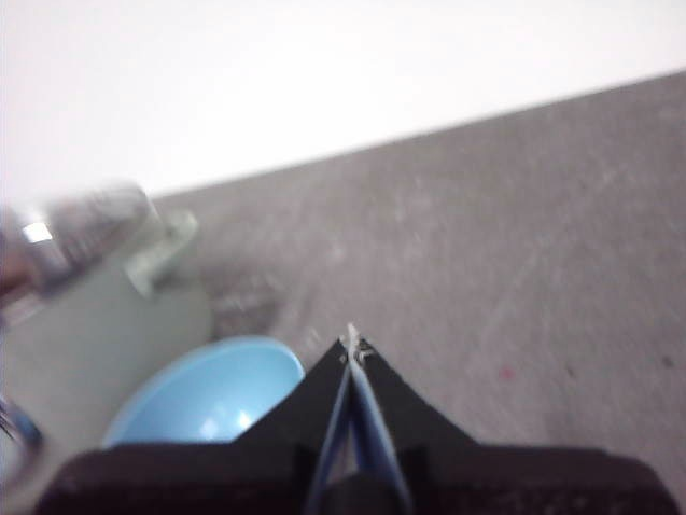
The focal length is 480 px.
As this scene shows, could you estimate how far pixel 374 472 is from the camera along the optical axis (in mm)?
92

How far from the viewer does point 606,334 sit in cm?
31.1

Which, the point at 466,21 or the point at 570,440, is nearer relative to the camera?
the point at 570,440

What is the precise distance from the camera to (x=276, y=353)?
0.31 metres

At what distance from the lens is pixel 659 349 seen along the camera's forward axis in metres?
0.29

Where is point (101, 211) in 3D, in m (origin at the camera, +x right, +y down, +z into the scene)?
(-0.209, -0.040, 0.427)

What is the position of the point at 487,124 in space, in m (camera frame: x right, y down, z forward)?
(0.216, -0.199, 0.724)

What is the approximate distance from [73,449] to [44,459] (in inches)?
0.63

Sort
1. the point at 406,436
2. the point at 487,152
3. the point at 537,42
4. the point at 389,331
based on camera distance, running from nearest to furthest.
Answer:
the point at 406,436, the point at 389,331, the point at 487,152, the point at 537,42

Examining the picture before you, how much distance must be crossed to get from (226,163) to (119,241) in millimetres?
565

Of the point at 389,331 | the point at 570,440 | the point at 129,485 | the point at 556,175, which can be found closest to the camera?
the point at 129,485

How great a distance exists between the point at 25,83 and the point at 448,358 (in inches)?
34.79

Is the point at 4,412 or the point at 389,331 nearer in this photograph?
the point at 4,412

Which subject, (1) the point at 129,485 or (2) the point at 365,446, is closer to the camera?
(1) the point at 129,485

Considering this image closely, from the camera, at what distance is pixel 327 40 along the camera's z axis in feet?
2.39

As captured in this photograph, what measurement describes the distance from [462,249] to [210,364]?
249mm

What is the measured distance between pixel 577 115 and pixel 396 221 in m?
0.31

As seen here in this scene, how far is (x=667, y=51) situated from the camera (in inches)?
25.80

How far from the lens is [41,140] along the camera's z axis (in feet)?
2.97

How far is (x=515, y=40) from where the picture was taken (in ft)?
2.24

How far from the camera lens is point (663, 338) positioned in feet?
0.97

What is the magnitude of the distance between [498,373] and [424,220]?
0.24m

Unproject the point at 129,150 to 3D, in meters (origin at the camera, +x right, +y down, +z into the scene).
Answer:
(-0.385, -0.194, 0.889)
